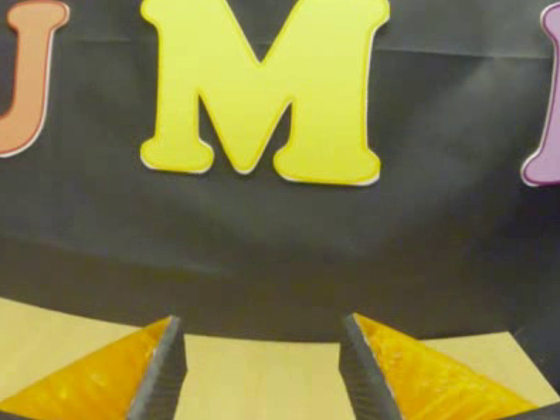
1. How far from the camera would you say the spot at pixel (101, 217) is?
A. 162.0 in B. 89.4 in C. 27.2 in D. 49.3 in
C
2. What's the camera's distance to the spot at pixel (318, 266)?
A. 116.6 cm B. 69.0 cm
B
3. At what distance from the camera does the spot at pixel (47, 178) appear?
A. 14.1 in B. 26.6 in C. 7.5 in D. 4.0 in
B
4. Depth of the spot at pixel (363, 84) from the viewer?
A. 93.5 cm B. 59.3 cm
B
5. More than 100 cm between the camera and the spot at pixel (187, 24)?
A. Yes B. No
B
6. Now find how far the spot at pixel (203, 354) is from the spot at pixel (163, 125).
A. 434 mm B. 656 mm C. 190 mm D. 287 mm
A
